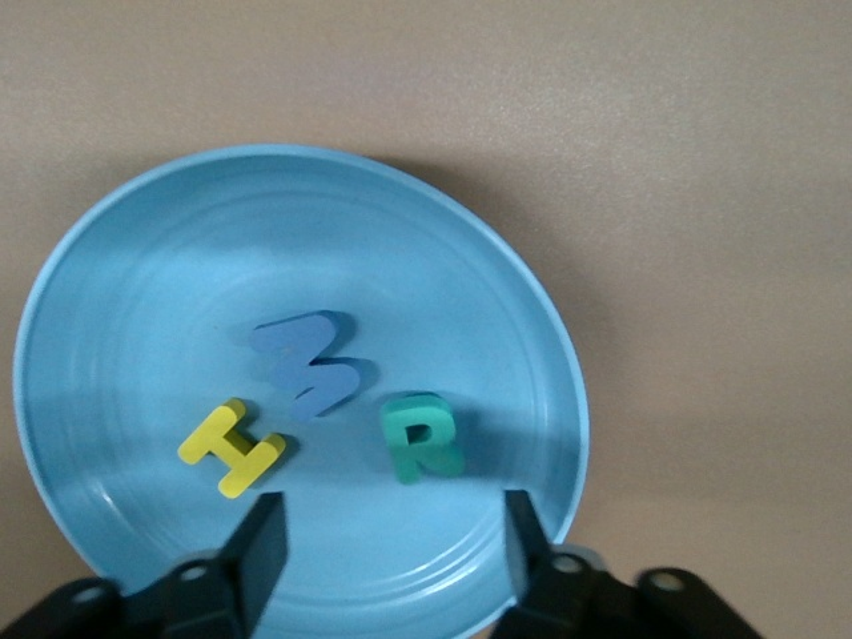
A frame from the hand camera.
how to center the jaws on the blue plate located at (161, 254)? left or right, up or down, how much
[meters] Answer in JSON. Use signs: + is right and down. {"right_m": -0.081, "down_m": -0.081}
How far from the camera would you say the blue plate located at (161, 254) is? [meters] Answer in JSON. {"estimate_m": 0.176}
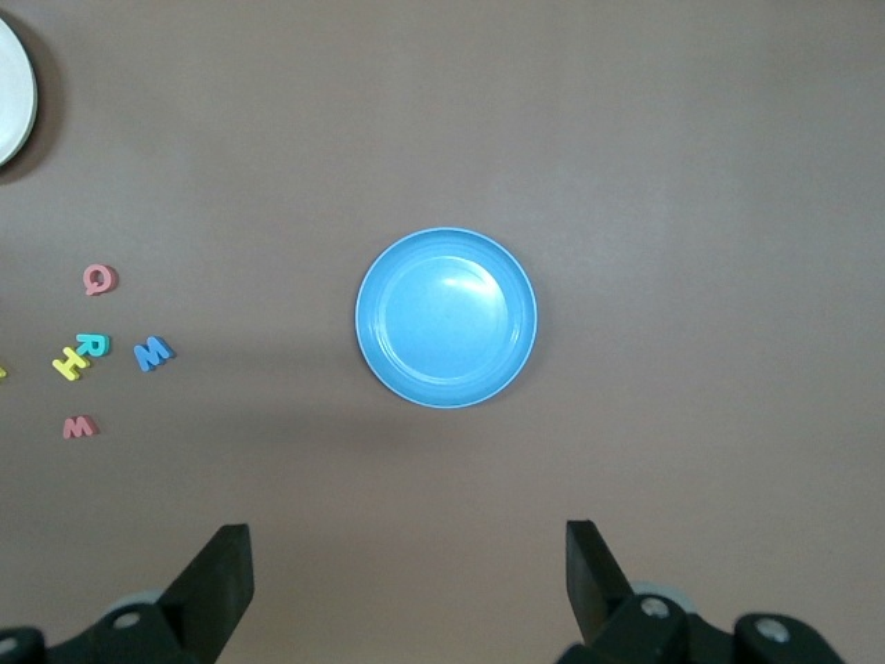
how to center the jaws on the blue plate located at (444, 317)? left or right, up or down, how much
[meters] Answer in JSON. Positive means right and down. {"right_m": 0.014, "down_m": -0.027}
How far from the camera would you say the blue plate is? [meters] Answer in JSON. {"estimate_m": 0.603}
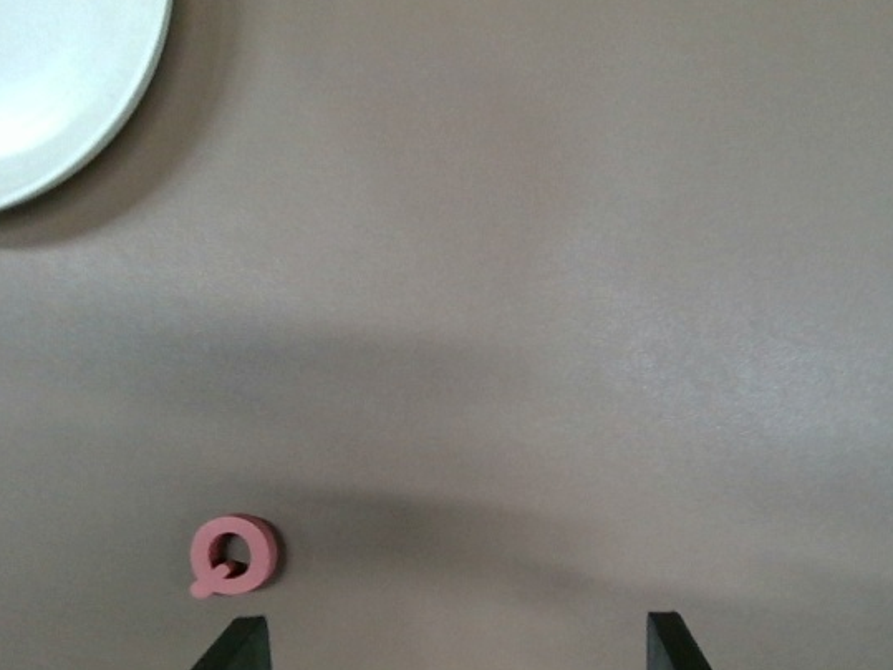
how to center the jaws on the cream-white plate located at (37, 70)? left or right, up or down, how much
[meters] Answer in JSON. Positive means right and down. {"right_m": -0.174, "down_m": -0.176}
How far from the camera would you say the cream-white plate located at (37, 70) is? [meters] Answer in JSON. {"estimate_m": 0.255}
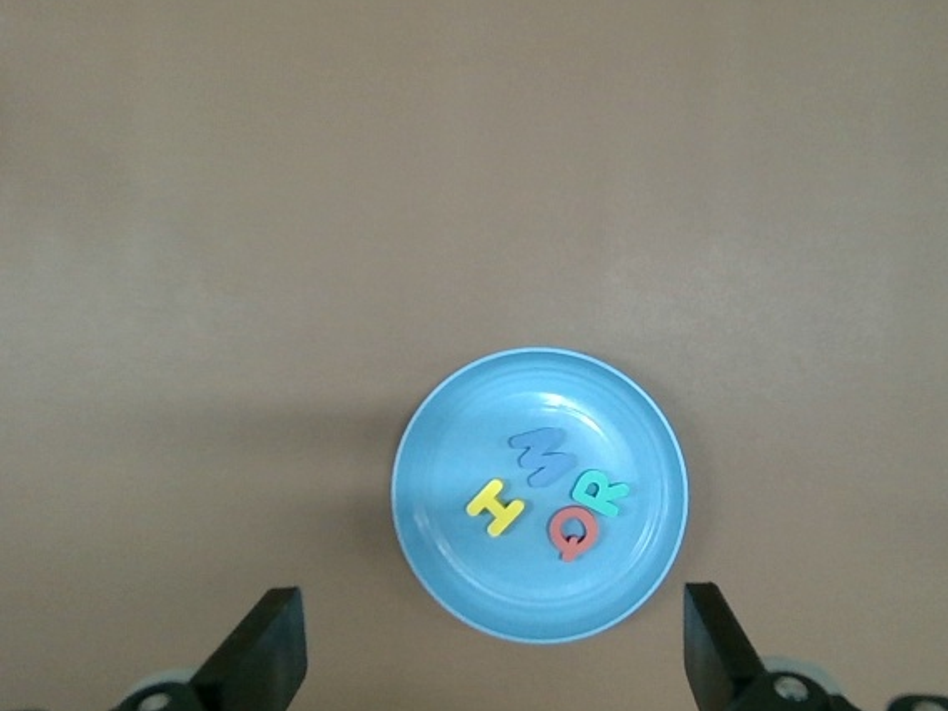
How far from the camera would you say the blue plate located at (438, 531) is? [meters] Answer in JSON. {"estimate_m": 0.449}
